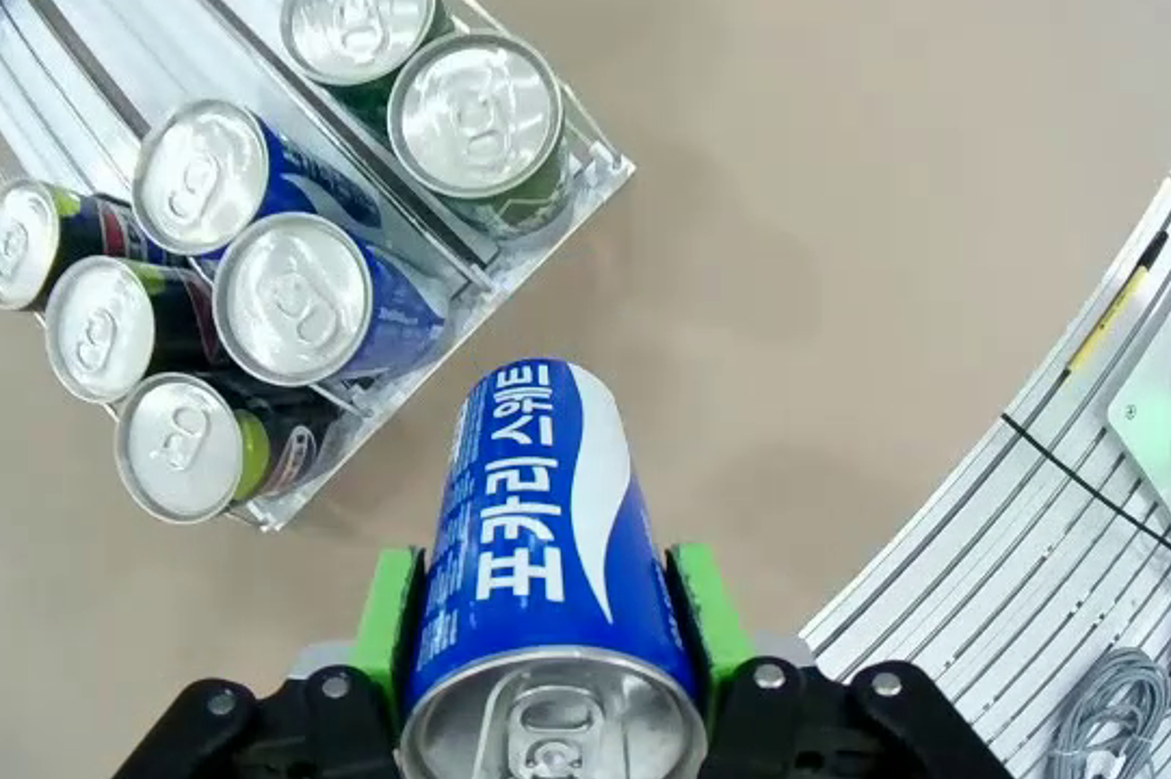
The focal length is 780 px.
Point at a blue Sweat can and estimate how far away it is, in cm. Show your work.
Location: (319, 304)
Edge pixels: (284, 384), (363, 240)
Size in the image = sqrt((363 - 284)^2 + (384 - 240)^2) = 164 px
Actual size ≈ 5.0 cm
Distance = focal length * actual size / size in the image = 780 * 5.0 / 164 = 23.8 cm
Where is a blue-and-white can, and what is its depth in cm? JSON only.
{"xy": [217, 172], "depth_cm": 22.6}
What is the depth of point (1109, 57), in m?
0.348
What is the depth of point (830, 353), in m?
0.357
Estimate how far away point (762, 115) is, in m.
0.358
